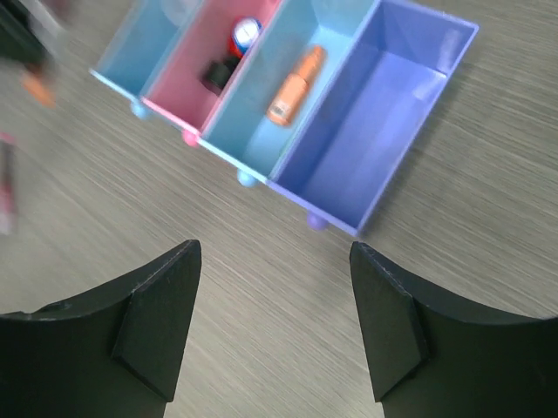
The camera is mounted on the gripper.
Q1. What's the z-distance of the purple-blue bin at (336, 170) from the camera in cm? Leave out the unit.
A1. 31.3

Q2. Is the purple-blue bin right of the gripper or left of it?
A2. right

